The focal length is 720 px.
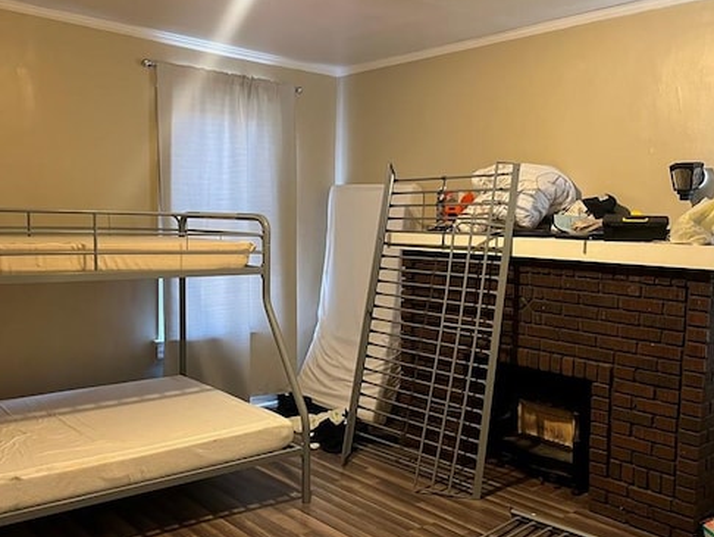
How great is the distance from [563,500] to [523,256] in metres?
1.21

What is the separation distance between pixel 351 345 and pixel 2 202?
2.27m

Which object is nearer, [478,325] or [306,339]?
[478,325]

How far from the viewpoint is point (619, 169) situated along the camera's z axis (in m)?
3.78

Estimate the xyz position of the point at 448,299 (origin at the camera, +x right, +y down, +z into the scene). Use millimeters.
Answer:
(509, 173, 4011)

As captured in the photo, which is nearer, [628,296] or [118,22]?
[628,296]

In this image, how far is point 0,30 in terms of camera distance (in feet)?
12.1

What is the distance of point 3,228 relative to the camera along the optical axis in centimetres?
371

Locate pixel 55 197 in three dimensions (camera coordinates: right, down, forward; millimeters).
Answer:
(-1669, -389, 3930)

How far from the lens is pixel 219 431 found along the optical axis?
3.11 m

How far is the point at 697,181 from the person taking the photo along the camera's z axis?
330 cm

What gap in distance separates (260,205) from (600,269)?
7.44ft

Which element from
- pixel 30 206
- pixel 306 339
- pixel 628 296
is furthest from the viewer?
pixel 306 339

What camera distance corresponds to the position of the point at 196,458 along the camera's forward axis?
2.99 meters

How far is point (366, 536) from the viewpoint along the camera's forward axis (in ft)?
10.00

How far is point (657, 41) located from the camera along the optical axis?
3.61 m

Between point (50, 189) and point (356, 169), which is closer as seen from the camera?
point (50, 189)

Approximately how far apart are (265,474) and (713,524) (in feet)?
6.89

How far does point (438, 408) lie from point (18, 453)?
2215 mm

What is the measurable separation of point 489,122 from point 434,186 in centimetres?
56

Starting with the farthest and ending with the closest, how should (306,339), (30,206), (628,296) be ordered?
(306,339)
(30,206)
(628,296)

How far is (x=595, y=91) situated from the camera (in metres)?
3.86

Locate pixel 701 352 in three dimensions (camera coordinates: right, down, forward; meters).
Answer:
(1.43, 0.35, 3.03)
